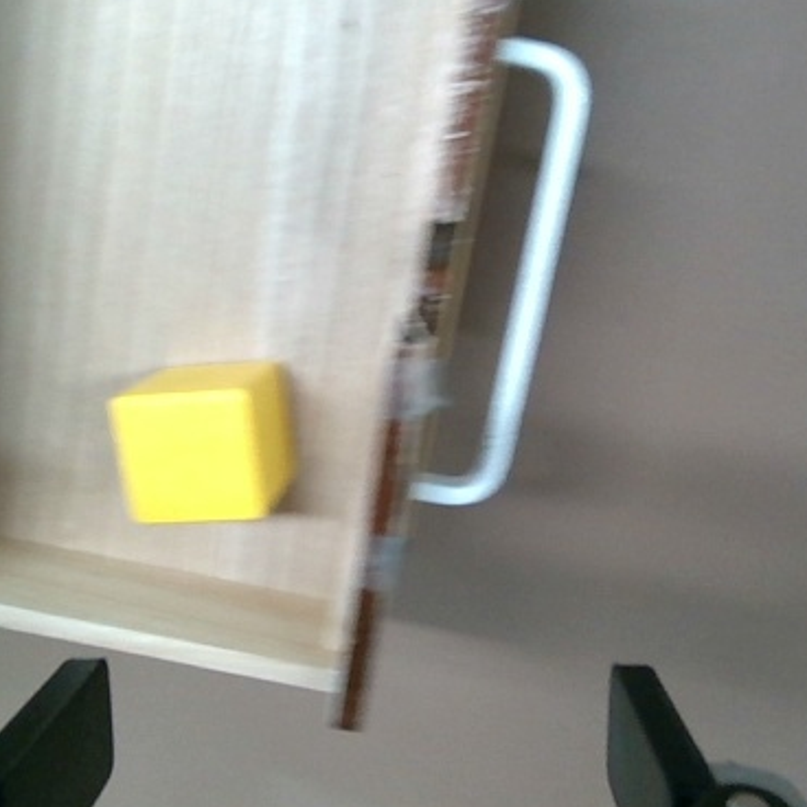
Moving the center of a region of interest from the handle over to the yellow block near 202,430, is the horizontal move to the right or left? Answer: left
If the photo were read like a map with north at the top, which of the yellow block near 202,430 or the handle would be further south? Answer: the yellow block
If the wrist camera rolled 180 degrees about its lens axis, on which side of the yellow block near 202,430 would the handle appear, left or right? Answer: left
